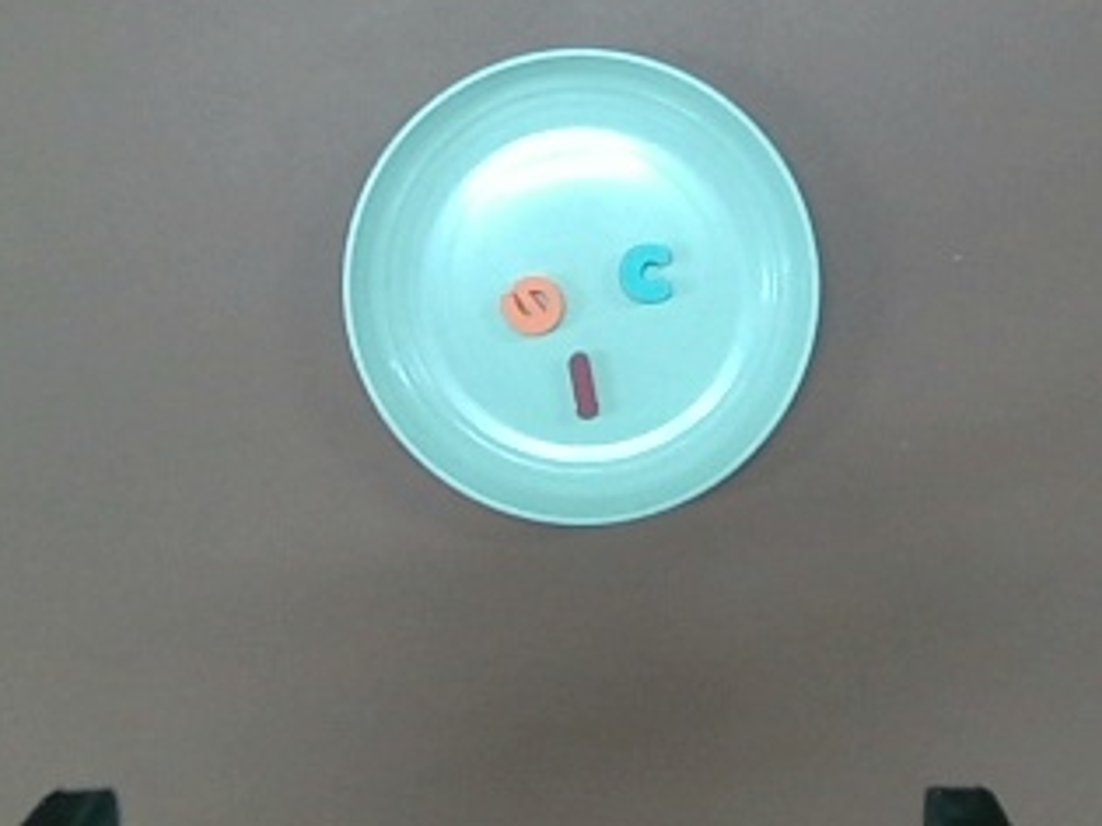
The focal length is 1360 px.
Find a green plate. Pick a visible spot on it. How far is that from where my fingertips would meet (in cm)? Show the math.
Where the fingertips would meet: pixel (527, 818), depth ≈ 16.4 cm
Green plate: pixel (446, 449), depth ≈ 57.3 cm
Forward = object depth - fingertip depth = 57.3 - 16.4 = 40.9 cm
Right of the fingertips ≈ -6.0 cm
Down from the fingertips ≈ -0.1 cm
Distance = √(forward² + right² + down²) = √(40.9² + (-6.0)² + (-0.1)²) = 41.3 cm
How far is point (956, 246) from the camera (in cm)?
58.3
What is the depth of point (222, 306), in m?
0.589
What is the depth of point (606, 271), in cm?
58.0
